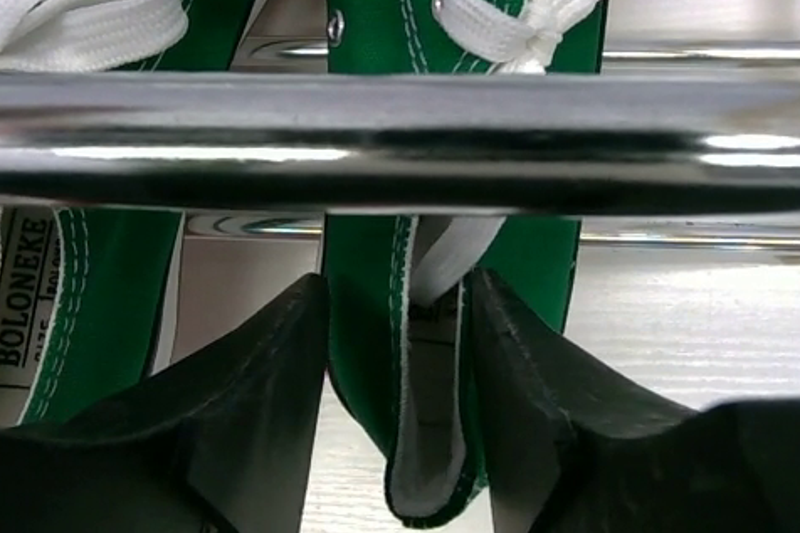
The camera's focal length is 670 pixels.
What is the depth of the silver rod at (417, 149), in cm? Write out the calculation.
Physical span: about 2.2 cm
Edge pixels: (417, 209), (419, 77)
Apparent span = sqrt((419 - 417)^2 + (209 - 77)^2) = 132 px
Depth = focal length * physical span / apparent span = 670 * 2.2 / 132 = 11.2 cm
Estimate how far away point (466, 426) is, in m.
0.138
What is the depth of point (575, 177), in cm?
10.7
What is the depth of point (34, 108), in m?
0.109
